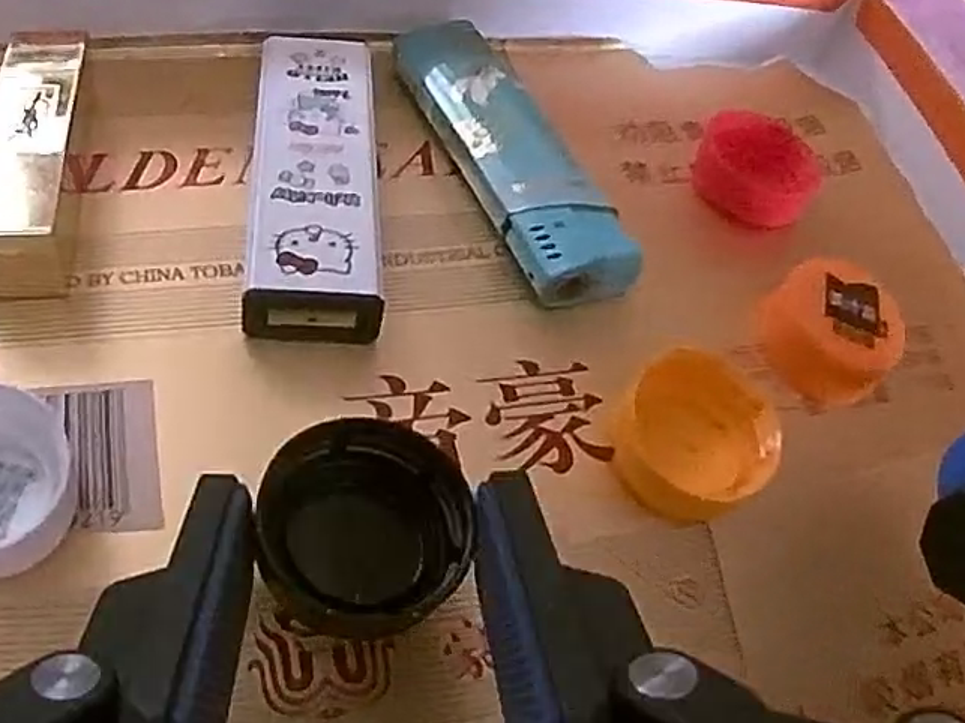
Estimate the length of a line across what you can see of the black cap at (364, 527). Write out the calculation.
Actual size ≈ 3.2 cm
Endpoints: (364, 417), (364, 641)
Apparent size = 641 - 417 = 224 px
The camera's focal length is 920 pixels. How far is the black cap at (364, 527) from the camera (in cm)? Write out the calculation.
Depth = focal length * actual size / apparent size = 920 * 3.2 / 224 = 13.1 cm
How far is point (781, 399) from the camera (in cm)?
17.2
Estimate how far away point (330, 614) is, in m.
0.12
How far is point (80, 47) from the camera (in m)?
0.19
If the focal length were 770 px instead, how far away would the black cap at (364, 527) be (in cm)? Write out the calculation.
Depth = focal length * actual size / apparent size = 770 * 3.2 / 224 = 11.0 cm
